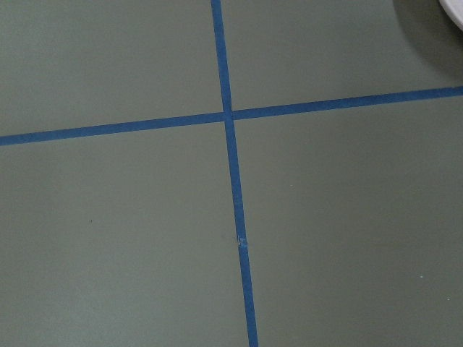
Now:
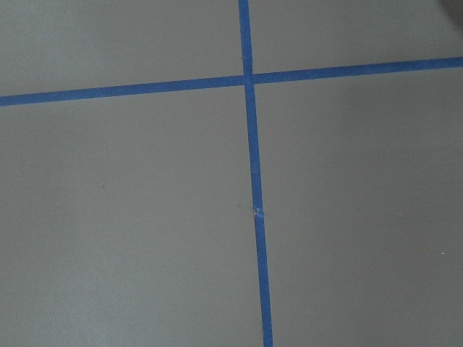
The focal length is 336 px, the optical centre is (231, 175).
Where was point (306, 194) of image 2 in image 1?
[287, 224]
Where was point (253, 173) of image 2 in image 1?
[235, 204]
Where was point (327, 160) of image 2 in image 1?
[306, 191]
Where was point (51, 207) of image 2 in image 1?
[41, 243]
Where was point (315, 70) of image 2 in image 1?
[291, 105]
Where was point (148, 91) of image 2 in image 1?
[132, 129]
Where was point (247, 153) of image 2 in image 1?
[229, 186]
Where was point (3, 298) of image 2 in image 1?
out of view
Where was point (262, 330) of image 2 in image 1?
out of view
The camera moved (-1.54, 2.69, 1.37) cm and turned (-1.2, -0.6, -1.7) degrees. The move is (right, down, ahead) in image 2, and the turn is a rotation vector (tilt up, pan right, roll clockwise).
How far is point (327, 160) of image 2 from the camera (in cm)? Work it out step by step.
In image 1: (306, 191)
Lens distortion: small
With the camera's turn undone = (306, 191) rotated by (1.2, 0.6, 1.7) degrees = (309, 186)
Parallax in y = 186 - 160 = 26 px
Pixels from centre = 186 - 175 = 11 px
Depth = (focal length * move down - pixels from centre * move ahead) / parallax = (336 * 2.69 - 11 * 1.37) / 26 = (903.84 - 15.07) / 26 = 888.77 / 26 = 34.2 cm
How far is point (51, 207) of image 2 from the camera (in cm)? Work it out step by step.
In image 1: (41, 243)
Lens distortion: small
With the camera's turn undone = (41, 243) rotated by (1.2, 0.6, 1.7) degrees = (45, 230)
Parallax in y = 230 - 207 = 23 px
Pixels from centre = 230 - 175 = 55 px
Depth = (focal length * move down - pixels from centre * move ahead) / parallax = (336 * 2.69 - 55 * 1.37) / 23 = (903.84 - 75.35) / 23 = 828.49 / 23 = 36.0 cm
